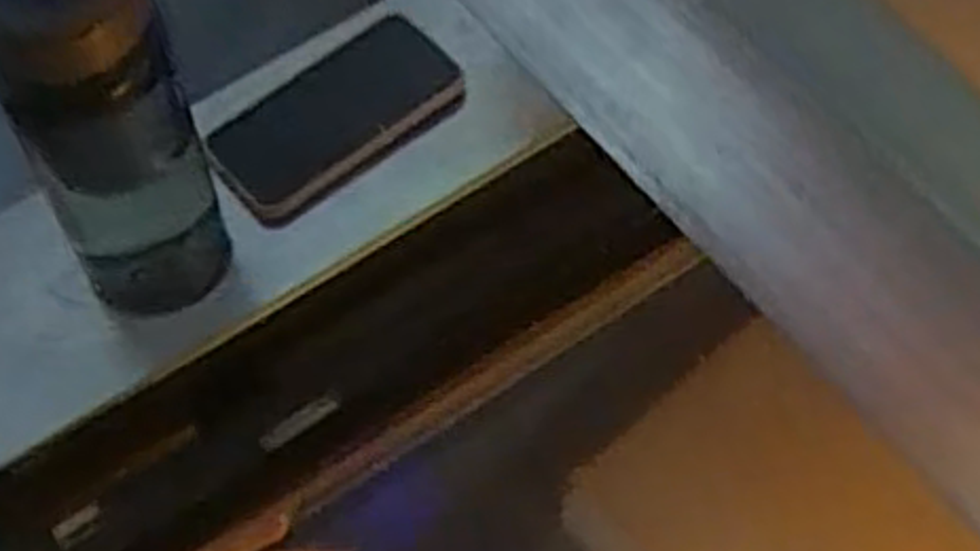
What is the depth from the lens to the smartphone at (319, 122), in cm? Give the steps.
Opposite edges: (228, 189), (441, 47)
Real size across the view: about 15.4 cm
Size in pixels = sqrt((441 - 228)^2 + (189 - 47)^2) = 256 px
Focal length: about 1270 px
Distance = focal length * real size / size in pixels = 1270 * 15.4 / 256 = 76.4 cm
